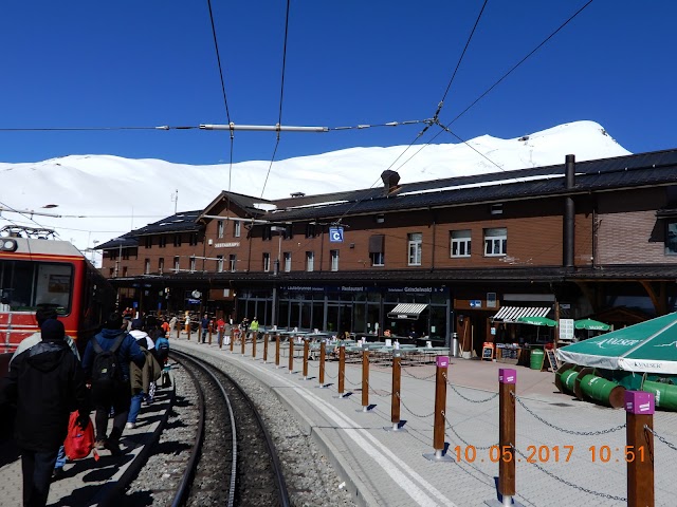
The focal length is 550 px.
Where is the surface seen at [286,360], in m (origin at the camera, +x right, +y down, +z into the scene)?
(-2.23, 4.58, 23.36)

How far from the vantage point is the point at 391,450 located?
8.25 m

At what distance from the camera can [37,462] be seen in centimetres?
479

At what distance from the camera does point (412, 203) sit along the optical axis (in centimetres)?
3011

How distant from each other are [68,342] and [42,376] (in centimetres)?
94

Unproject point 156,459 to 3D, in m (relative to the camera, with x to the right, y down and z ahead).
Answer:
(-2.68, 3.04, 8.04)

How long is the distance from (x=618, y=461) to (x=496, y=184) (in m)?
21.6

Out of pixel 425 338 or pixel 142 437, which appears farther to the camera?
pixel 425 338

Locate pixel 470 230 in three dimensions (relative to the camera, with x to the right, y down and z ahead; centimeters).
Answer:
(661, -114, 2748)

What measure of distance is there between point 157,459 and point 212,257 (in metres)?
37.4

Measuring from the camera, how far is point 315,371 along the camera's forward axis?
1978 cm

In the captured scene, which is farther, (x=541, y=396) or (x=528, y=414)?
(x=541, y=396)

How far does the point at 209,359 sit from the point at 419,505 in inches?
798

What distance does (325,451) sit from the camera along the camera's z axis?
860 centimetres

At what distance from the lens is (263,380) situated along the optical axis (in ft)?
57.6

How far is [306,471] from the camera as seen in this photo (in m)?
7.83

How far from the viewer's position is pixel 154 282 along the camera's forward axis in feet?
157

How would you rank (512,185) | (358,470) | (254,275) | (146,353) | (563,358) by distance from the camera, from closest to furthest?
(358,470)
(146,353)
(563,358)
(512,185)
(254,275)

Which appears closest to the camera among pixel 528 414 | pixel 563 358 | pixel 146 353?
pixel 146 353

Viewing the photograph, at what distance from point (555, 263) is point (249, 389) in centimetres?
1494

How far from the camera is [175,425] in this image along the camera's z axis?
10.7 meters

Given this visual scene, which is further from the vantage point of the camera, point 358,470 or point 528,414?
point 528,414

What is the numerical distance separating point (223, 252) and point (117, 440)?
36439mm
